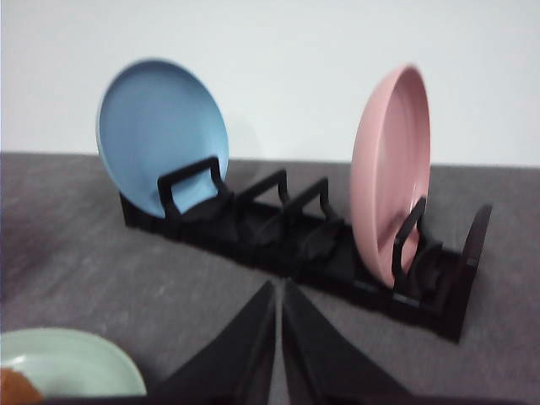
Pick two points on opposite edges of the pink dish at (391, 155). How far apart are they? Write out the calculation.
Actual span ≈ 17.5 cm
Edges: (390, 73), (390, 287)
Span in the image = 287 - 73 = 214 px
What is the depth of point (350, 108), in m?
0.69
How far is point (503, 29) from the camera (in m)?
0.61
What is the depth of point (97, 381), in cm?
26.8
